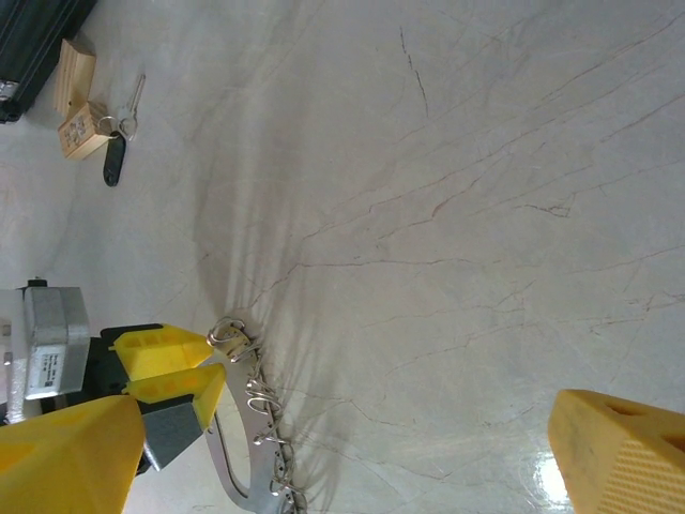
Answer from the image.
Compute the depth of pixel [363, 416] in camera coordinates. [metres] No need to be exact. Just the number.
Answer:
0.24
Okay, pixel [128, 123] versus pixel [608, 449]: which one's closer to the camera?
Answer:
pixel [608, 449]
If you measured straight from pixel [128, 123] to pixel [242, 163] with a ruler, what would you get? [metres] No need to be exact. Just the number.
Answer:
0.13
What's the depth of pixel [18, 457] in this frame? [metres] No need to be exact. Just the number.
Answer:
0.07
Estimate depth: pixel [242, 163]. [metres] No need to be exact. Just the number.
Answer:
0.27
